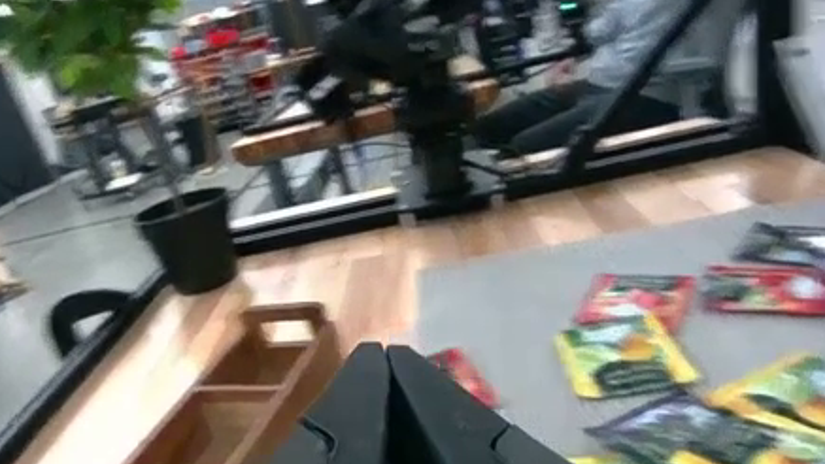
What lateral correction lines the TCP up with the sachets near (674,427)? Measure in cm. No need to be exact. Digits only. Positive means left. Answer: -16
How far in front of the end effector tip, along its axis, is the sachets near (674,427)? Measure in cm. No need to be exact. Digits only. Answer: 17
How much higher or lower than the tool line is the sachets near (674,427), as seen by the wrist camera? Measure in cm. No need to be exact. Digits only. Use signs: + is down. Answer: +12
